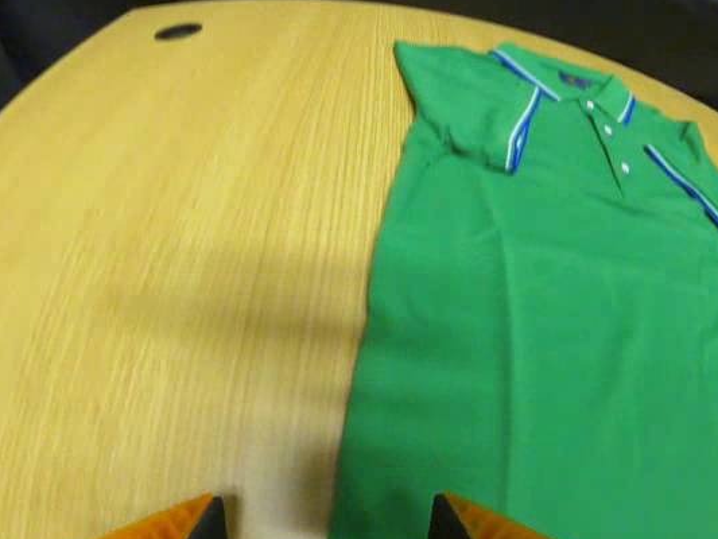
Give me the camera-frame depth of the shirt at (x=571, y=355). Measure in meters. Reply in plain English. The estimated depth of the shirt at (x=571, y=355) from the camera is 0.182 m.
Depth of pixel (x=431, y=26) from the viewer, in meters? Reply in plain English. Along the camera's viewing axis, pixel (x=431, y=26) is 0.426 m out.
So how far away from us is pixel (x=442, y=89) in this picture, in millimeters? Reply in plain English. Along the camera's viewing axis, pixel (x=442, y=89) is 307 mm out.
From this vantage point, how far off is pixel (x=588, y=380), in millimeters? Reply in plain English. In this image, the depth of pixel (x=588, y=380) is roughly 175 mm.
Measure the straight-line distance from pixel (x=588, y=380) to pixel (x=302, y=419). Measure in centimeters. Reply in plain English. Pixel (x=588, y=380) and pixel (x=302, y=419) sit about 13.2 cm from each other.
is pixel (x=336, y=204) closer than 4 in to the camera no
